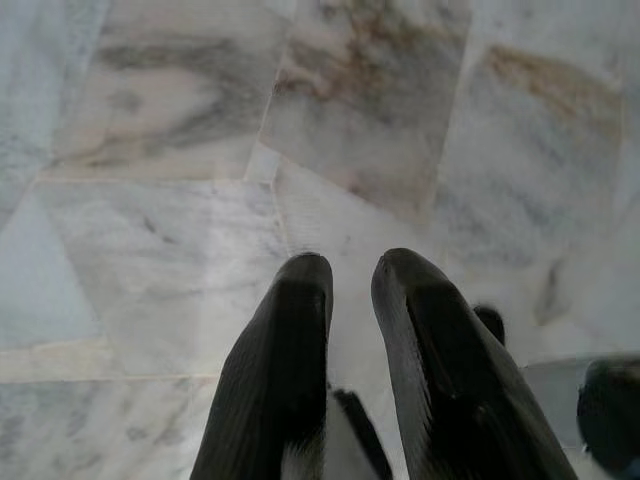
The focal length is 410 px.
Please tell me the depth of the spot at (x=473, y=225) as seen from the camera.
The depth is 72.2 cm.
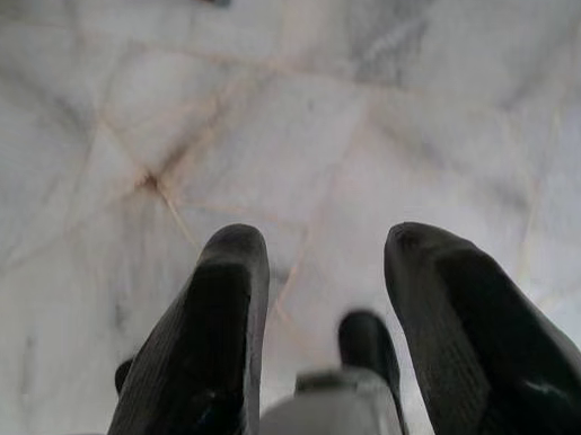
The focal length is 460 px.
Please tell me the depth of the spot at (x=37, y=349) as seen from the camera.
The depth is 72.4 cm.
